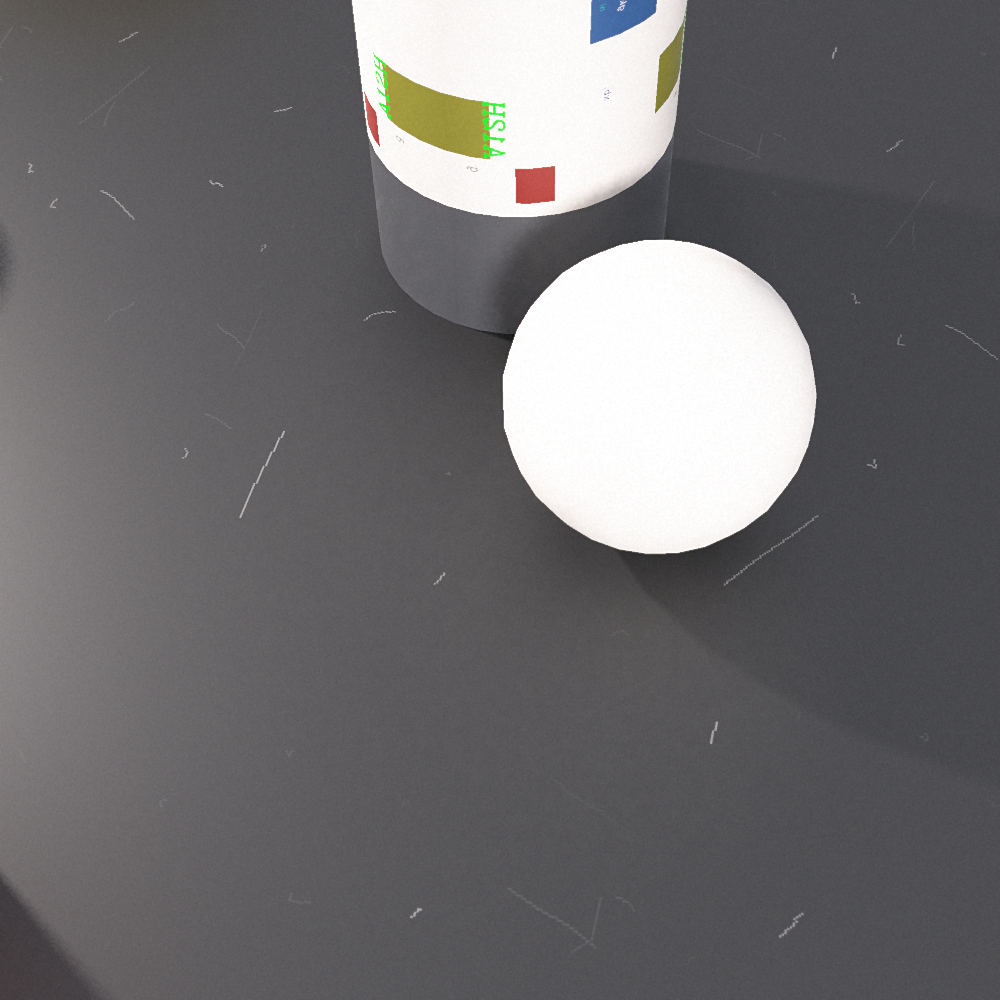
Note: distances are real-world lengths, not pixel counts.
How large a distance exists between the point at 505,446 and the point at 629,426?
7.1 centimetres

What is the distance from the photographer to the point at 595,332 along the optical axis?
295 mm

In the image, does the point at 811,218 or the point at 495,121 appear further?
the point at 811,218

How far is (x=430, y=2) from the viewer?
30.5 cm

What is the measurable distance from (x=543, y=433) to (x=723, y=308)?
0.04 m

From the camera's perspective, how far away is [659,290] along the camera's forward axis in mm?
295

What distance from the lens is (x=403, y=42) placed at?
0.32 metres

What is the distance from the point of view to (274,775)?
1.012 feet

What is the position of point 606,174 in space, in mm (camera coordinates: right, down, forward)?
(24, -74, 343)

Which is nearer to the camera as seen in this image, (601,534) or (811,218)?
(601,534)

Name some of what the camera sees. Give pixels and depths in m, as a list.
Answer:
- ball [659,396]: 0.289 m

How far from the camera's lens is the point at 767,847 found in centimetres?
29.7

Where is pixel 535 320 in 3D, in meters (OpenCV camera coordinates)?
(0.007, -0.037, 0.309)

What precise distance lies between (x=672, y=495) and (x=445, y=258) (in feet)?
0.33

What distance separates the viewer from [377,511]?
13.67 inches

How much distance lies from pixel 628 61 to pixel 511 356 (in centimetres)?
6.9

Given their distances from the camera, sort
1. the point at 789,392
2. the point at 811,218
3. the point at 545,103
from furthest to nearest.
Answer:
the point at 811,218
the point at 545,103
the point at 789,392

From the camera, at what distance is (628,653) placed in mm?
324
